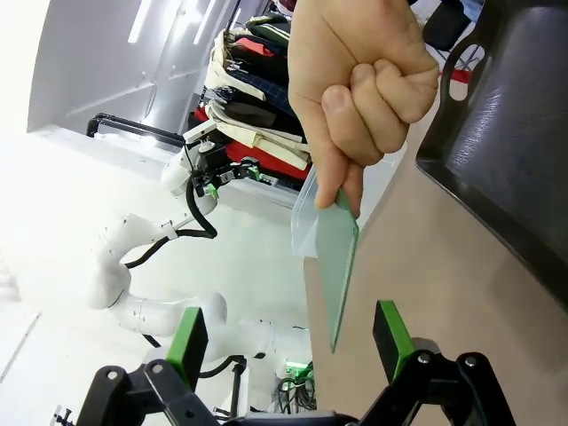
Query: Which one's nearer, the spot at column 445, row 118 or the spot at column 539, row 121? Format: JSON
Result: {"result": "spot at column 539, row 121"}
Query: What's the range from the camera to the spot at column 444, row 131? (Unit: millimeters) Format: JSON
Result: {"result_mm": 336}
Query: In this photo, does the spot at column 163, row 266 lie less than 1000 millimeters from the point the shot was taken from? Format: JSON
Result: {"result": false}
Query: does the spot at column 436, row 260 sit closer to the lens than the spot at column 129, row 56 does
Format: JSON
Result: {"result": true}
